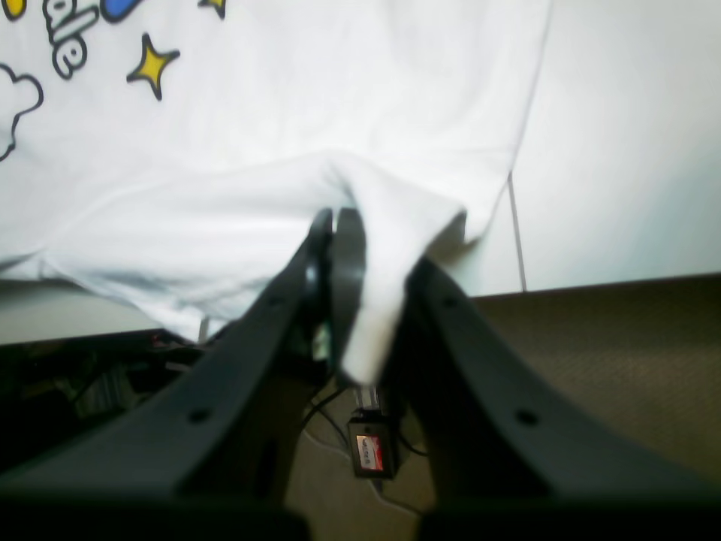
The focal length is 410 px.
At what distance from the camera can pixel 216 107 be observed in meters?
0.202

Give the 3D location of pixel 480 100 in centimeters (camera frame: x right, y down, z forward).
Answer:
(4.9, -7.0, 16.9)

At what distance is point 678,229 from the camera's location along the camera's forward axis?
153mm

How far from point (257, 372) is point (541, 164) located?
0.145m

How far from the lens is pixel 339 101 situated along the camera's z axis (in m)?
0.185

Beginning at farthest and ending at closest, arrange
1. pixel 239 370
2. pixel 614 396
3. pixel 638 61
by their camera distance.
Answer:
pixel 614 396, pixel 638 61, pixel 239 370

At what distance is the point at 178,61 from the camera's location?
0.206m

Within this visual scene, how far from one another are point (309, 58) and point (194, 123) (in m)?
0.067

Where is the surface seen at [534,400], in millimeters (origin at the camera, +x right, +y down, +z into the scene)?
(26, 19, 61)

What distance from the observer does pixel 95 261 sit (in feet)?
0.699

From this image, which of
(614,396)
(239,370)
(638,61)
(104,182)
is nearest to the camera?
(239,370)

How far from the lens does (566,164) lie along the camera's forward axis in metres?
0.162

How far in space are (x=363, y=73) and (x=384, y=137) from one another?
0.099 ft

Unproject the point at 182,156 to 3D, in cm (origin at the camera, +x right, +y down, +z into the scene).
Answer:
(-9.1, -5.8, 21.0)

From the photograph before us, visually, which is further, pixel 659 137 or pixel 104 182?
pixel 104 182

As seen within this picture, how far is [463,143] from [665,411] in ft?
3.171

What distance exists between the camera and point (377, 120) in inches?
7.11

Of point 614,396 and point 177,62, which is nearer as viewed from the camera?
point 177,62

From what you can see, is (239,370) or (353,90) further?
(353,90)

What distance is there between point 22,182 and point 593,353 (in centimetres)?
97.1

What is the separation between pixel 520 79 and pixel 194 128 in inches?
6.05

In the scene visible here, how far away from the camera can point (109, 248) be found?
209mm

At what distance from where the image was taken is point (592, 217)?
16.1 centimetres
